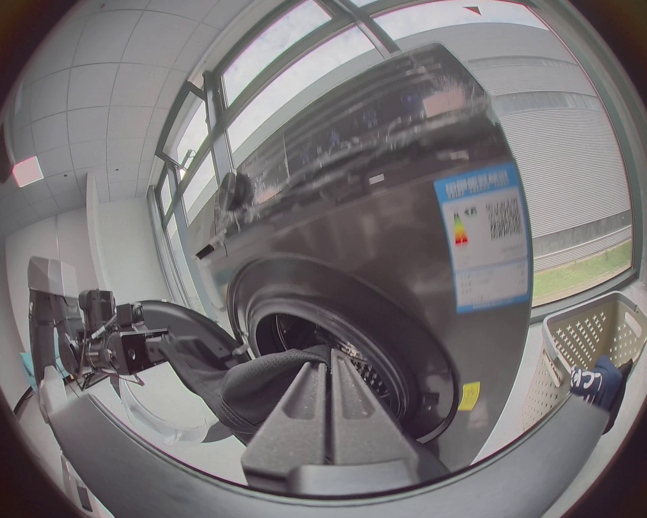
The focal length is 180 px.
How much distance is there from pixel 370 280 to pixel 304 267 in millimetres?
78

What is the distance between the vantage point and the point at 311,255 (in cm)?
19.0

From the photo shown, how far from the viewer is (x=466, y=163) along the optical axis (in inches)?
3.73

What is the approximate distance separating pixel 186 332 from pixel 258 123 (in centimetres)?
148.8

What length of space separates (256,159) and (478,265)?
260 mm

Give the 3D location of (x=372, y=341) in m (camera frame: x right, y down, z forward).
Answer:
(0.056, 0.095, 0.185)

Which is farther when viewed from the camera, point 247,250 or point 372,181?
point 247,250

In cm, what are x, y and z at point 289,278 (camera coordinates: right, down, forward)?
(-4.4, 2.6, 22.5)

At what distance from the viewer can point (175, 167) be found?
6.831ft

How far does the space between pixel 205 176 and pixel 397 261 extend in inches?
87.17

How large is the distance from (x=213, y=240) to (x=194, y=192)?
91.18 inches

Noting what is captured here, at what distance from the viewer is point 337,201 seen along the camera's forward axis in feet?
0.508

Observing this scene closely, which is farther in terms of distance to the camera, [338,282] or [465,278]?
[338,282]

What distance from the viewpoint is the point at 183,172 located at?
195.0 centimetres

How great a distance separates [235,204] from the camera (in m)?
0.228

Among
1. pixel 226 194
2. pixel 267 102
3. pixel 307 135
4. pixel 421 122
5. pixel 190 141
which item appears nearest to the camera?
pixel 421 122

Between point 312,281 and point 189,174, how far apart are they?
260.6 cm

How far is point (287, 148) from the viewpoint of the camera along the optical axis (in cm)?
16.7

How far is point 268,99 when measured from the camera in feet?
3.342

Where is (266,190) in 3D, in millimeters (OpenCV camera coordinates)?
(-66, -78, 190)

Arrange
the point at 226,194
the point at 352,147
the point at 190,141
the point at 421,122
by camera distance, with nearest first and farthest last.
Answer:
the point at 421,122 → the point at 352,147 → the point at 226,194 → the point at 190,141

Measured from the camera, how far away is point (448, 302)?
12.8 centimetres

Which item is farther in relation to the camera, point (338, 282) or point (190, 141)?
point (190, 141)
